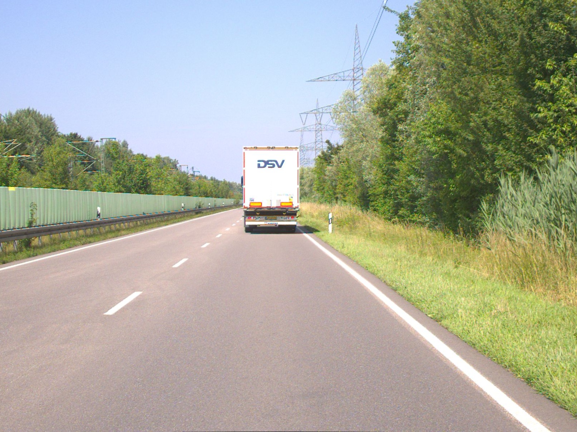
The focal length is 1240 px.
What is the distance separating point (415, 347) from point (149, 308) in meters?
5.45

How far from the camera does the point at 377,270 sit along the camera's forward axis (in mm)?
25420

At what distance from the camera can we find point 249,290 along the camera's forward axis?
1998 centimetres

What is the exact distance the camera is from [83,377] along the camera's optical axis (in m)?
10.4

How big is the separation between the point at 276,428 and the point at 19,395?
234 centimetres

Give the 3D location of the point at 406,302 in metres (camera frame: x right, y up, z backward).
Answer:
(1.68, -1.23, -17.57)

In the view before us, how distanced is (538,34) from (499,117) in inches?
175

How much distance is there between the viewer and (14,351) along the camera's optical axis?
12245mm

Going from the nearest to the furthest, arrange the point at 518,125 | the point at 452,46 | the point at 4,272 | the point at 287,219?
1. the point at 4,272
2. the point at 518,125
3. the point at 452,46
4. the point at 287,219

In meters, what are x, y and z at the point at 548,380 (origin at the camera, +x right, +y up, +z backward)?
(2.05, -1.29, -9.75)

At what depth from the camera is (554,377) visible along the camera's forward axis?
32.1 ft

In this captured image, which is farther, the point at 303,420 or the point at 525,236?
the point at 525,236

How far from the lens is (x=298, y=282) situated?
21902 millimetres

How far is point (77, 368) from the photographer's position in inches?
431

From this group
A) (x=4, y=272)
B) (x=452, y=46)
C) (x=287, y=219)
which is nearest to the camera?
(x=4, y=272)

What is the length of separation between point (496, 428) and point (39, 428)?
119 inches

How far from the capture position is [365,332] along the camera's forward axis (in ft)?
45.7

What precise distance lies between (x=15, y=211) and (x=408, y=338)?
76.3 feet

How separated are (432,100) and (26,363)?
36.3m

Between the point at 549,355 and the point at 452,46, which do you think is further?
the point at 452,46

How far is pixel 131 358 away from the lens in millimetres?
11694

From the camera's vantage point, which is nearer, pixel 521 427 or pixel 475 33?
pixel 521 427

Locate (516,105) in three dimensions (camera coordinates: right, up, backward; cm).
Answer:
(646, 312, -3506)
